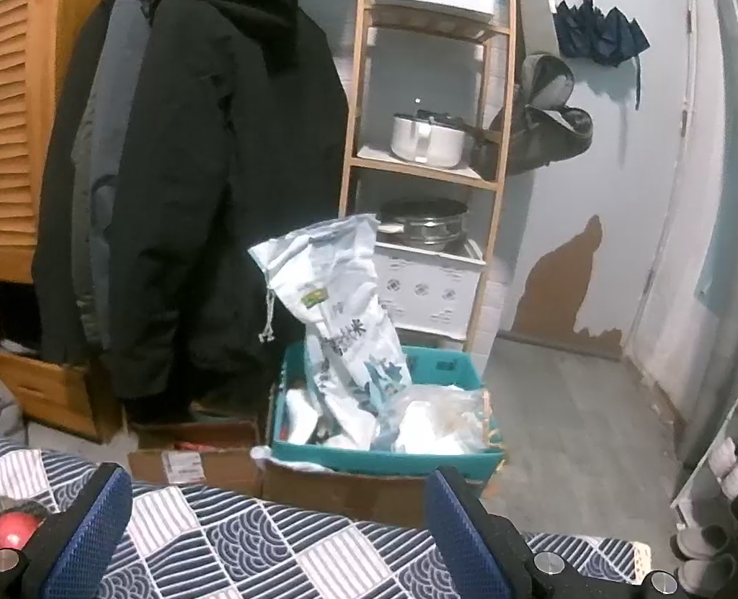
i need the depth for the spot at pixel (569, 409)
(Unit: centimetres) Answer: Maybe 141.6 centimeters.
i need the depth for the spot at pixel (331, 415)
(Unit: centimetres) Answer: Maybe 68.6 centimeters.
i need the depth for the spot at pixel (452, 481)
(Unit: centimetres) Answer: Maybe 10.6 centimeters.
